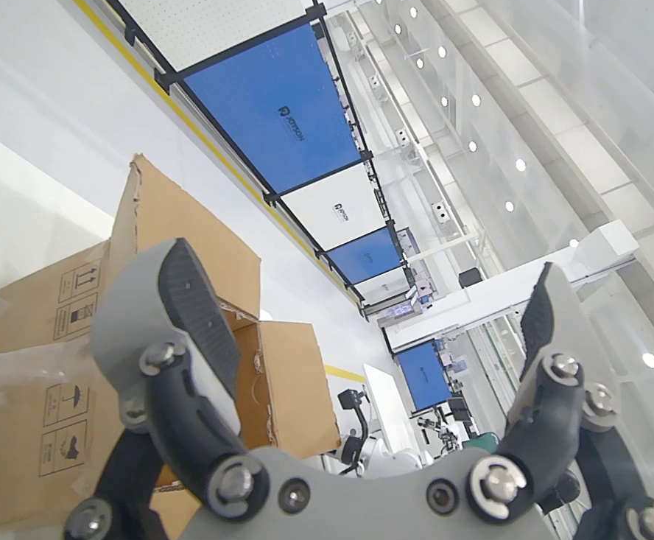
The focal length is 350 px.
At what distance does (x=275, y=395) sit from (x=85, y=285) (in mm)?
336

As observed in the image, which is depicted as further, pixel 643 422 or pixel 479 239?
pixel 479 239

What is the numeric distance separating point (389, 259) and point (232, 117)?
3.248 metres

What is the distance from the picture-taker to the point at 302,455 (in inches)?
21.94

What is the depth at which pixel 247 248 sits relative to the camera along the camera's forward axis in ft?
2.125

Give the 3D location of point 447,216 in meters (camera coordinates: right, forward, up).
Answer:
(2.636, 7.452, 1.160)

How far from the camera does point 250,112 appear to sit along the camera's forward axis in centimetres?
272.5

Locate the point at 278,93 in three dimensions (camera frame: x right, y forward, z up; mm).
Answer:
(-371, 2635, 1345)

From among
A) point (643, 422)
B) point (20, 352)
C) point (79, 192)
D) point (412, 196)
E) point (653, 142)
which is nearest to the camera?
point (20, 352)

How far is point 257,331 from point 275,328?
0.137ft

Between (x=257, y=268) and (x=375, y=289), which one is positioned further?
(x=375, y=289)

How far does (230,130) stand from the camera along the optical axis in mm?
2835

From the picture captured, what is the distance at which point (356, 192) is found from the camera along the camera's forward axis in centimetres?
385.8

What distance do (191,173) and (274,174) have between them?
3.570 ft

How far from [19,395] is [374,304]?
6.155m

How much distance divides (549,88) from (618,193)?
2.146 m

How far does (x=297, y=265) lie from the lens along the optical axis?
3.839 metres

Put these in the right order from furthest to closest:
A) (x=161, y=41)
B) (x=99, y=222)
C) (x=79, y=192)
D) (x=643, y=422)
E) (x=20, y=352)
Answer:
(x=643, y=422) > (x=161, y=41) > (x=79, y=192) > (x=99, y=222) > (x=20, y=352)

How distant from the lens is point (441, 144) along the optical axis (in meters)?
7.642

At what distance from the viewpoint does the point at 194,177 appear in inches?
93.65

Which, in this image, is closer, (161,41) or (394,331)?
(161,41)

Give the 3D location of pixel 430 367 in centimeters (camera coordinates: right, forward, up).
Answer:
(190.4, 641.3, -180.7)

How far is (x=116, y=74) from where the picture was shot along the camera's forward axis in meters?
1.925
